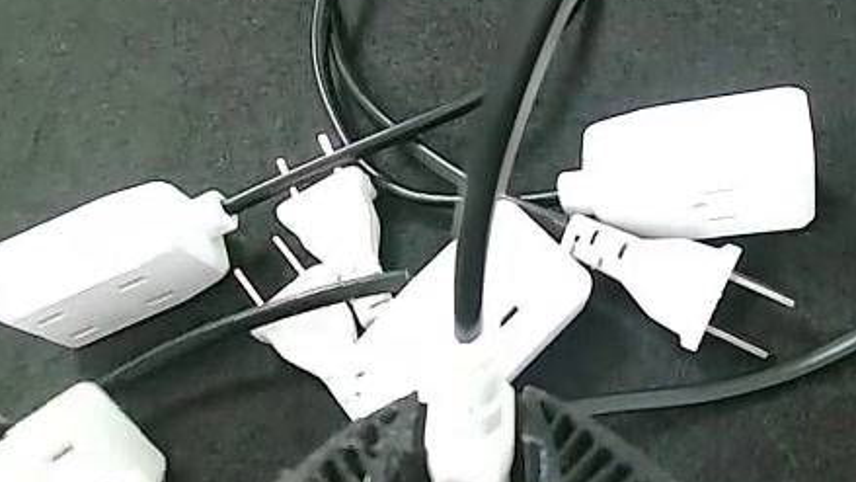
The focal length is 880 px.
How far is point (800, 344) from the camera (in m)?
0.191
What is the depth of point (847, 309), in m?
0.192
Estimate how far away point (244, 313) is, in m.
0.212
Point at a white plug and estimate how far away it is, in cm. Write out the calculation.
Pixel: (722, 166)
Edge pixels: (559, 182), (813, 155)
Apparent size = √((813 − 559)² + (182 − 155)²) = 255 px
Actual size ≈ 5.4 cm
Distance = focal length × actual size ÷ apparent size = 880 × 5.4 ÷ 255 = 18.6 cm
